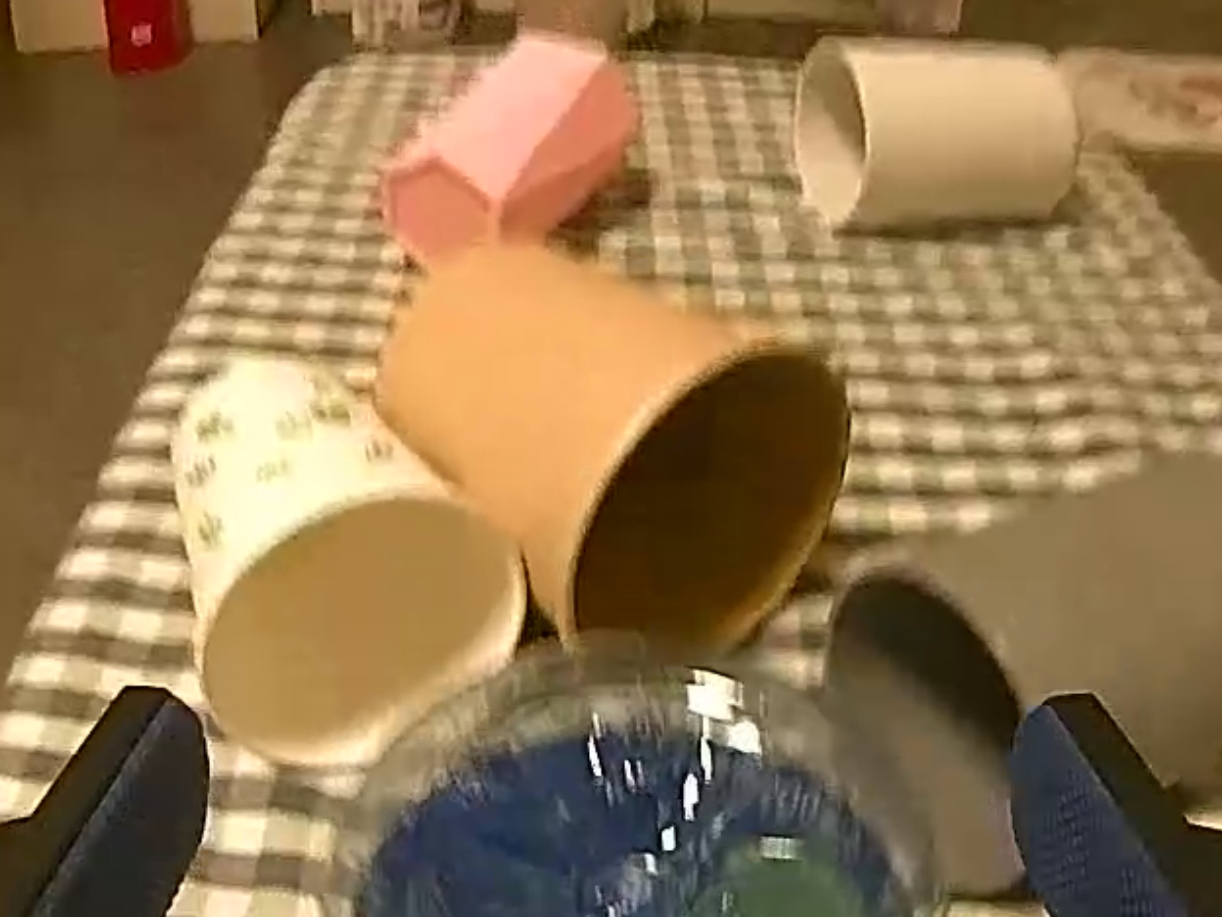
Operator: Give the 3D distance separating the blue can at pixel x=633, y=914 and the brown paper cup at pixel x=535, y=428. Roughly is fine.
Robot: approximately 14 cm
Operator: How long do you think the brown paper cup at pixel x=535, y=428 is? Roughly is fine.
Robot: approximately 11 cm
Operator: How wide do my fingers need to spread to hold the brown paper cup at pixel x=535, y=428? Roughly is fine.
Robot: approximately 7 cm
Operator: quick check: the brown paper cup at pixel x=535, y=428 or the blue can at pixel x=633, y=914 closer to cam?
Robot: the blue can
